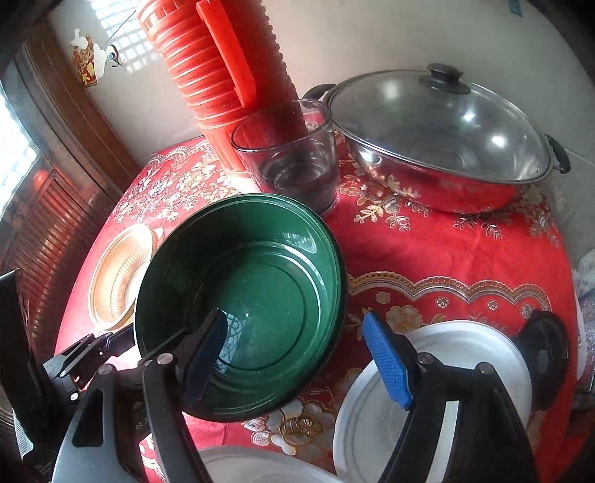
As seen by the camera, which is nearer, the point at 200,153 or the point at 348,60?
the point at 348,60

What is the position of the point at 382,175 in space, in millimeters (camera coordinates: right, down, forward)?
(84, -72, 199)

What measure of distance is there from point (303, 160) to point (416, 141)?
0.550 feet

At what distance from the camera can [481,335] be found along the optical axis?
98mm

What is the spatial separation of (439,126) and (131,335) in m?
0.404

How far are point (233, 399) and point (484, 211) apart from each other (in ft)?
0.873

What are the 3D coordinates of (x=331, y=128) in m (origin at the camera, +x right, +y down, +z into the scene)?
(0.029, -0.097, 0.162)

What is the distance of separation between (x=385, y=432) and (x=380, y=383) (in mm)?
44

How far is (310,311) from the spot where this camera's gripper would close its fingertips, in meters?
0.058

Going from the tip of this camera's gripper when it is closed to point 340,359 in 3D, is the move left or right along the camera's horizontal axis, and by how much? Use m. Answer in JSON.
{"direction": "right", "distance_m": 0.033}

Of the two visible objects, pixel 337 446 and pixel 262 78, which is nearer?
pixel 337 446

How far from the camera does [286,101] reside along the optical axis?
0.205 m

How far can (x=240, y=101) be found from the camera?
0.576ft

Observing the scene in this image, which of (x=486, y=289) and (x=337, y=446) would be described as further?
(x=486, y=289)

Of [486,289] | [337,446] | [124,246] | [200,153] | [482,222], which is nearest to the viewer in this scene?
[337,446]

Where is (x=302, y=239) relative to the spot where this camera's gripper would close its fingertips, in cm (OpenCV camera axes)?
(0.5, -4.6, 5.4)

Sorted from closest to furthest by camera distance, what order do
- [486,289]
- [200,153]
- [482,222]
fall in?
[486,289], [482,222], [200,153]

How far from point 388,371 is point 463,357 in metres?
0.077

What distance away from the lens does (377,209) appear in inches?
8.65

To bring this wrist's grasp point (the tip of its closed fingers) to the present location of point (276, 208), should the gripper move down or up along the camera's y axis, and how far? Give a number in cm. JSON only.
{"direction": "up", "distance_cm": 7.0}

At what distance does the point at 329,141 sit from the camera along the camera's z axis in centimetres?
16.6

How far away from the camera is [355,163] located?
0.868ft

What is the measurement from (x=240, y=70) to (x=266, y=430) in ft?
0.923

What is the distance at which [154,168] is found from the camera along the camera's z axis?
0.463 metres

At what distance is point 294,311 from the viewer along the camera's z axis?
190 millimetres

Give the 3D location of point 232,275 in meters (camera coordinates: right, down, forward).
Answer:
(-0.062, 0.024, 0.221)

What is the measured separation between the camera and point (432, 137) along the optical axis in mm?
222
